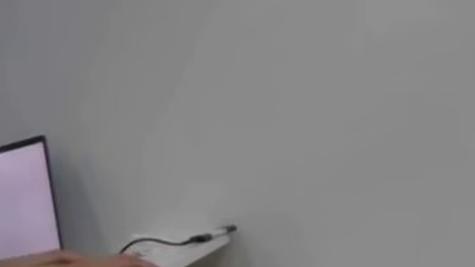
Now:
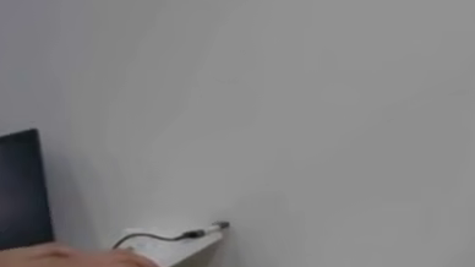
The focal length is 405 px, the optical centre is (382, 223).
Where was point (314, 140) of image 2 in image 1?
[320, 140]
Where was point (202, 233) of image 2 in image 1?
[209, 237]
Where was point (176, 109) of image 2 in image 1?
[182, 112]
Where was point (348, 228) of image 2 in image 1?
[357, 229]
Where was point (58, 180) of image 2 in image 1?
[66, 187]
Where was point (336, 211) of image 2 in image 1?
[344, 212]
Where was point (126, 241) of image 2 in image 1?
[132, 247]
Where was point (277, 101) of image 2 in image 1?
[282, 101]
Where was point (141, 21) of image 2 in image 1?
[145, 24]
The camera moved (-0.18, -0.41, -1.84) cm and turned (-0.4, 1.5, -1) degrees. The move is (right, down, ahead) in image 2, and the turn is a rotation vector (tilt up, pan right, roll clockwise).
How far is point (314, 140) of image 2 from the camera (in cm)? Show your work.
Match in image 1: (320, 140)
Lens distortion: small
Corrected for the turn = (320, 140) rotated by (0.4, -1.5, 1) degrees = (310, 136)
Parallax in x = 310 - 314 = -4 px, too small to triangulate
Depth: about 74.4 cm
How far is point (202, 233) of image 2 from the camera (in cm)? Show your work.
Match in image 1: (209, 237)
Lens distortion: small
Corrected for the turn = (209, 237) rotated by (0.4, -1.5, 1) degrees = (196, 231)
Parallax in x = 196 - 202 = -6 px, too small to triangulate
Depth: about 75.1 cm
